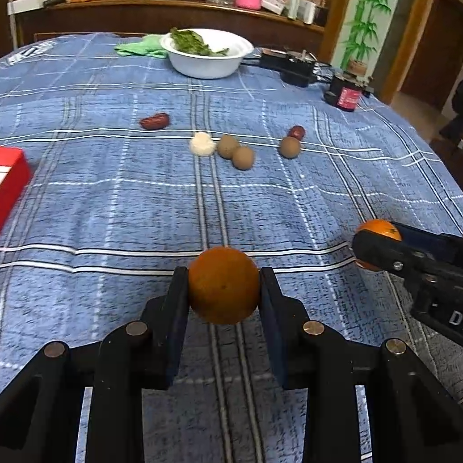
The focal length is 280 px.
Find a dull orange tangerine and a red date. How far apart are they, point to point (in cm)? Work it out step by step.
Dull orange tangerine: at (225, 287), depth ≈ 10.4 cm
Red date: at (157, 121), depth ≈ 28.0 cm
Difference in the image plane ≈ 13.9 cm
Depth difference = 28.0 - 10.4 = 17.6 cm
Straight-line distance = √(difference in the image plane² + depth difference²) = √(13.9² + 17.6²) = 22.4 cm
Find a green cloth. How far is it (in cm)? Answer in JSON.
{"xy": [150, 47], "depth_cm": 46.6}
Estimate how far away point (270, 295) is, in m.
0.098
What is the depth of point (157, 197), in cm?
21.6
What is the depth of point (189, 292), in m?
0.109
